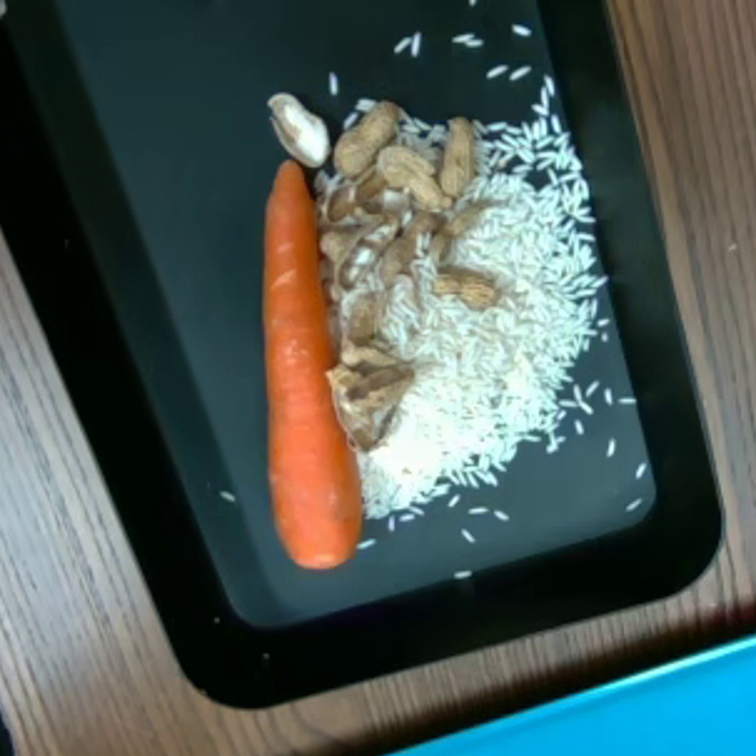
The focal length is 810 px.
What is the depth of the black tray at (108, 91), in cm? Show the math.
Physical size ≈ 19.2 cm
Edges: (59, 361), (649, 201)
Apparent size = sqrt((649 - 59)^2 + (361 - 201)^2) = 611 px
Distance from the camera = focal length * physical size / apparent size = 810 * 19.2 / 611 = 25.5 cm
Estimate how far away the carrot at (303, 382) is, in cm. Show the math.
Physical size ≈ 13.2 cm
Edges: (280, 169), (324, 568)
Apparent size = sqrt((324 - 280)^2 + (568 - 169)^2) = 401 px
Distance from the camera = focal length * physical size / apparent size = 810 * 13.2 / 401 = 26.7 cm
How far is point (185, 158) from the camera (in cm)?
27.2
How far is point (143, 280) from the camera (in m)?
0.28
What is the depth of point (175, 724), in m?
0.33
